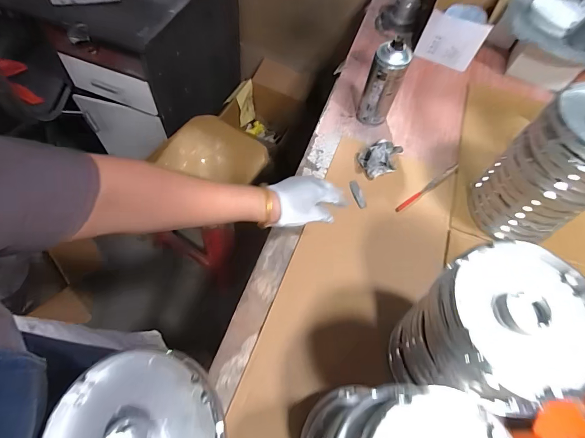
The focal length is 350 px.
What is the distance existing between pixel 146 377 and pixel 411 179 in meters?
0.55

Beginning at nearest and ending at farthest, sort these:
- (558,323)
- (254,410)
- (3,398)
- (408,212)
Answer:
1. (3,398)
2. (558,323)
3. (254,410)
4. (408,212)

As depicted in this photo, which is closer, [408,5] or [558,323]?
[558,323]

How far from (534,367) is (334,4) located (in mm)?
1082

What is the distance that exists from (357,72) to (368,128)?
156 mm

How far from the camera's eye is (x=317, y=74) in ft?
3.82

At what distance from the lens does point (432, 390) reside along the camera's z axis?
322 mm

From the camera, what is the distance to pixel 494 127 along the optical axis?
72.4cm

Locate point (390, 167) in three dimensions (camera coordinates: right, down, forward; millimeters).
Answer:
(175, -93, 628)

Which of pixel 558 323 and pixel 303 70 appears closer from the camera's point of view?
pixel 558 323

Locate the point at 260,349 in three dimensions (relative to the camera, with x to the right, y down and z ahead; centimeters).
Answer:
(-4.8, 19.0, 51.9)

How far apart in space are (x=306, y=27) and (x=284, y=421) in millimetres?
1101

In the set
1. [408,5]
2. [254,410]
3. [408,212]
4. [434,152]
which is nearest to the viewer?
[254,410]

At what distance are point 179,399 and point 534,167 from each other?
53.1 centimetres

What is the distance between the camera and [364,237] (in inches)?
23.78

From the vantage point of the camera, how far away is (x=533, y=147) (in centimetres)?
50.2

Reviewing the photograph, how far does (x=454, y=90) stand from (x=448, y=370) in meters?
0.63

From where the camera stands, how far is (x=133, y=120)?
0.99 metres

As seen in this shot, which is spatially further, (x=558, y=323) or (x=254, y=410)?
(x=254, y=410)

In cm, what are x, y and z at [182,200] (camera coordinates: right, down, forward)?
(-12.6, -2.1, 39.2)

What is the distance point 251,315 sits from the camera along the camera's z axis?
0.54 m

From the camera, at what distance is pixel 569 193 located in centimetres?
47.6

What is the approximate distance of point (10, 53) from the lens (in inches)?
37.56
